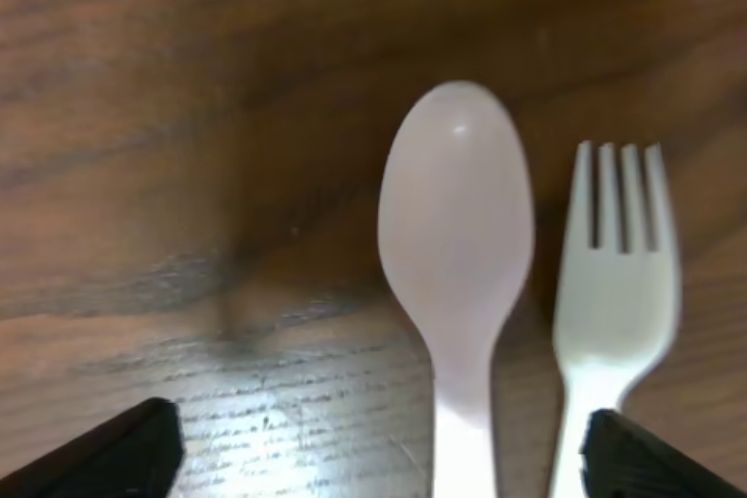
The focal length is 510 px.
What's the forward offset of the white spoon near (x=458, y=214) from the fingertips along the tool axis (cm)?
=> That'd be 3.5 cm.
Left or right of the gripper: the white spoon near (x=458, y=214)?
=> Pretty sure it's right.
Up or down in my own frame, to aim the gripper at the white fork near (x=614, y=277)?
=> To aim directly at the white fork near (x=614, y=277), the end effector must shift, in its own frame, up.
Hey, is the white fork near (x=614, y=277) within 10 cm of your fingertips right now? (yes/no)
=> yes
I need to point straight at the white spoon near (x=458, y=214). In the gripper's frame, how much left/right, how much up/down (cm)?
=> Move the gripper 1.8 cm right and 3.3 cm up.
